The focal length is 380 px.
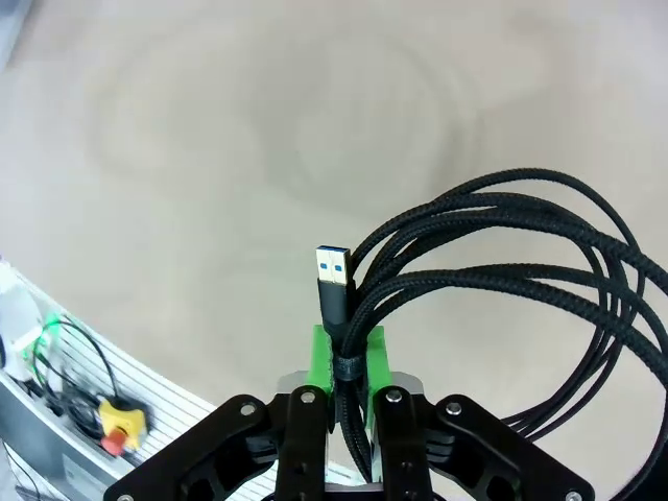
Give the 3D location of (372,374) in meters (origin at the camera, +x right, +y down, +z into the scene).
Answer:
(0.012, 0.037, 0.118)

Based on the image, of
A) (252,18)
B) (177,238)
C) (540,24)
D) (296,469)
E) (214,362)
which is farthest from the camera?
(214,362)

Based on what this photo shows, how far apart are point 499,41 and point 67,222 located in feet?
1.50

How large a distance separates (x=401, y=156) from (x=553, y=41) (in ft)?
0.54

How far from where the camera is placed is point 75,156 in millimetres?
324

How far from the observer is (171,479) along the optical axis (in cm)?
7.2

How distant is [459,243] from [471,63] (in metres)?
0.14

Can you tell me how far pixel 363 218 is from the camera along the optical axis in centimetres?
29.4

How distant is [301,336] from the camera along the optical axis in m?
0.33

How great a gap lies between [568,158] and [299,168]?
0.22m

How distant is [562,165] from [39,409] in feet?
3.25

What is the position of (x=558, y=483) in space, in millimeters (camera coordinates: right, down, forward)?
(53, 53, 67)

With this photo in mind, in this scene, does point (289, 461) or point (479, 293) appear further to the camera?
point (479, 293)

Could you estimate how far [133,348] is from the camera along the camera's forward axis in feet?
1.22

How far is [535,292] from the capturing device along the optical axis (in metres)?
0.09

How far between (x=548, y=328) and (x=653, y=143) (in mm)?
194

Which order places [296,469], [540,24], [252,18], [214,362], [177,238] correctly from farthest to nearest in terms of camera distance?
1. [214,362]
2. [177,238]
3. [252,18]
4. [540,24]
5. [296,469]

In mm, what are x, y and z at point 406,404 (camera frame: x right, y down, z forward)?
(20, 41, 100)

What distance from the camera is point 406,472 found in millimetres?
76

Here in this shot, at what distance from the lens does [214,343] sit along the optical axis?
348mm

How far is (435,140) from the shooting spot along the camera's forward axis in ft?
0.89

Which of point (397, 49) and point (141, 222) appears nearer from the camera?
point (397, 49)

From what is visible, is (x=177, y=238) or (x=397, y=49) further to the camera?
(x=177, y=238)
